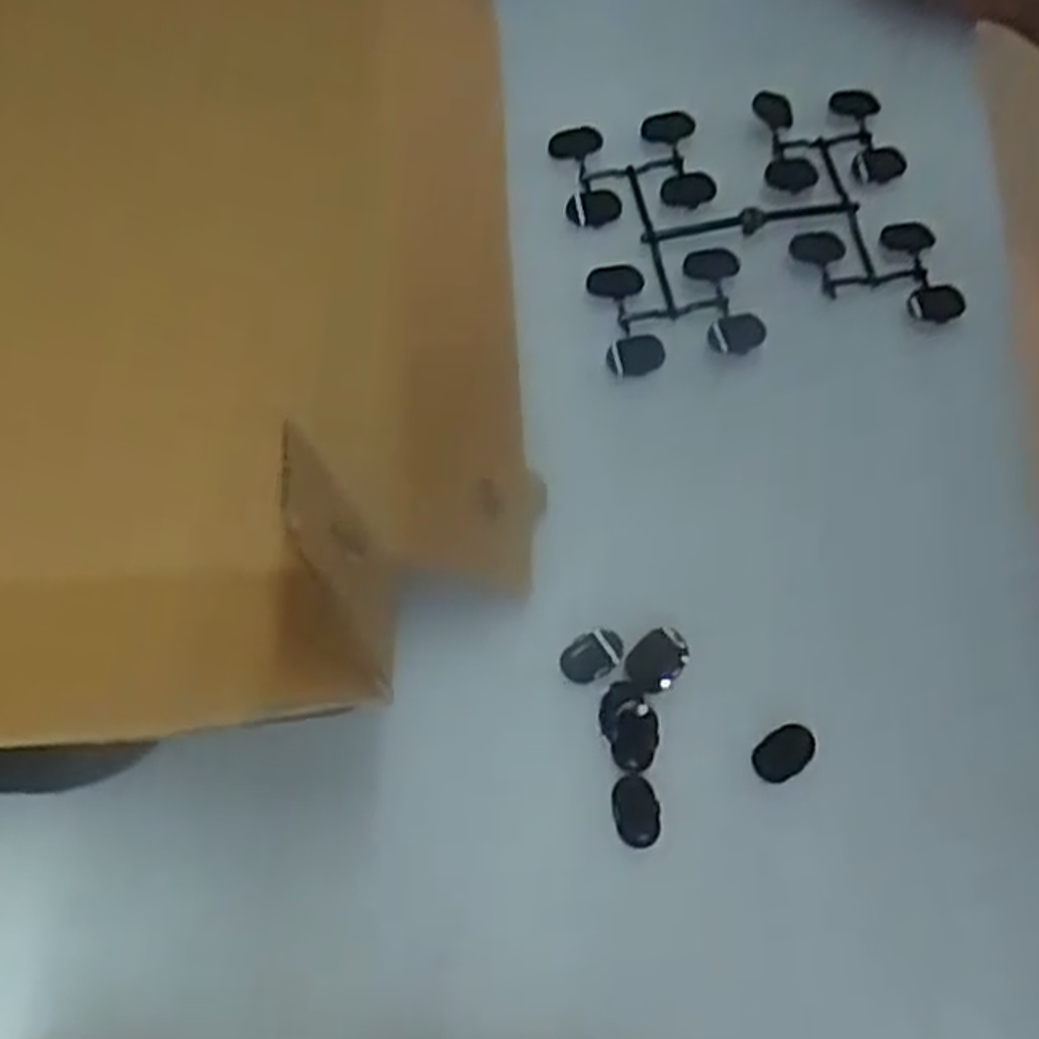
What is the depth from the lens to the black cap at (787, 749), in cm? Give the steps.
Opposite edges: (756, 774), (811, 731)
True size across the view ≈ 2.0 cm
Size in the image = √((811 − 756)² + (774 − 731)²) = 70 px
Focal length ≈ 1100 px
Depth = focal length × true size / size in the image = 1100 × 2.0 / 70 = 31.4 cm
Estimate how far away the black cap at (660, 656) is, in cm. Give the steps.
Opposite edges: (680, 634), (635, 686)
True size across the view ≈ 2.1 cm
Size in the image = √((680 − 635)² + (686 − 634)²) = 69 px
Depth = focal length × true size / size in the image = 1100 × 2.1 / 69 = 33.5 cm
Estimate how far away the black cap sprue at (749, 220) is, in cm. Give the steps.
Opposite edges: (588, 292), (931, 230)
True size across the view ≈ 12.1 cm
Size in the image = √((931 − 588)² + (292 − 230)²) = 349 px
Depth = focal length × true size / size in the image = 1100 × 12.1 / 349 = 38.1 cm
